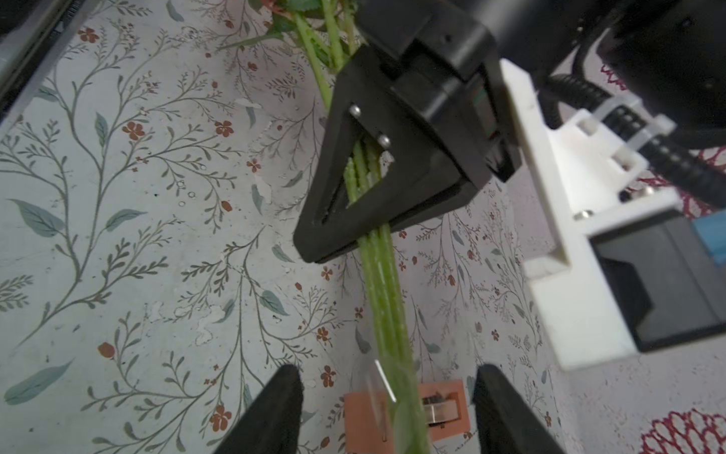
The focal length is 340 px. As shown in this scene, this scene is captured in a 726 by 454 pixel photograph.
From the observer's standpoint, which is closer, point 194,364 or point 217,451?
point 217,451

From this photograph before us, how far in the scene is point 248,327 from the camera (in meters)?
0.314

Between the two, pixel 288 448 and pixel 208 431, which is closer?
pixel 288 448

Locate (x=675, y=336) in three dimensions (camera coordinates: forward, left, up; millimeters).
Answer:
(82, -80, -26)

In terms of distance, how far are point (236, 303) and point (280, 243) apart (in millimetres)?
69

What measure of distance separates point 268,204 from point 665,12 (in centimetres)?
33.3

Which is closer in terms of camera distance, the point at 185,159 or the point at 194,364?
the point at 194,364

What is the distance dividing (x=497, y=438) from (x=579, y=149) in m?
0.086

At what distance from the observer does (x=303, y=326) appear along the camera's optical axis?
0.343 metres

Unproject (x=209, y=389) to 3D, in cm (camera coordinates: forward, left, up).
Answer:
(28.3, 11.7, -11.5)

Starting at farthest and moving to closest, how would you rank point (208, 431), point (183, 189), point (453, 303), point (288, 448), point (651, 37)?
point (453, 303) > point (183, 189) > point (208, 431) > point (651, 37) > point (288, 448)

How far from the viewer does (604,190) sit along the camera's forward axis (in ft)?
0.332

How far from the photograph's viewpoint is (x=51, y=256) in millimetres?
252

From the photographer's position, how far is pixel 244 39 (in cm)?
40.6

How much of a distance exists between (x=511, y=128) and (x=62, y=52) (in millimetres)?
367

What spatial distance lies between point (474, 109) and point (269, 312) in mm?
277

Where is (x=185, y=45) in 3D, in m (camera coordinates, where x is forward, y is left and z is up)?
(0.362, 0.190, 0.184)

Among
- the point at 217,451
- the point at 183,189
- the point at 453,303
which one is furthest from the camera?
the point at 453,303

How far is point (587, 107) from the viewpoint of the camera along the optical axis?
0.359 ft

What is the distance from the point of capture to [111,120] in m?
0.299

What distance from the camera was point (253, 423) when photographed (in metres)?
0.078

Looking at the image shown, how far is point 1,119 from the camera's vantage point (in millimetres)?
258

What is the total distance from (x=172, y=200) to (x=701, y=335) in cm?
34.2
